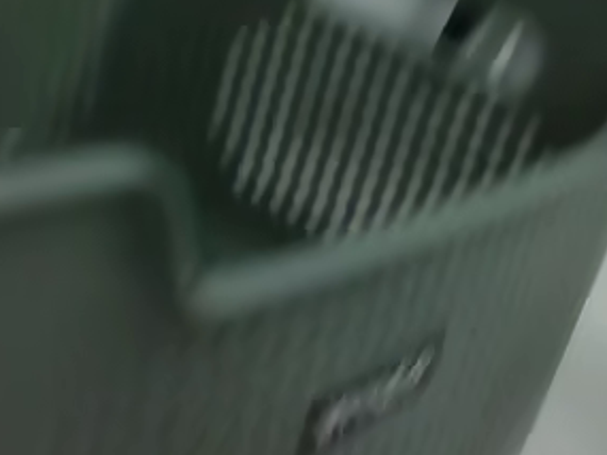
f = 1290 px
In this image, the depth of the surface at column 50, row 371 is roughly 23.2 cm.
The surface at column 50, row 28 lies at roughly 52.1 cm from the camera.
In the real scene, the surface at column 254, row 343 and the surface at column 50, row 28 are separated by 28.2 cm, point to point.
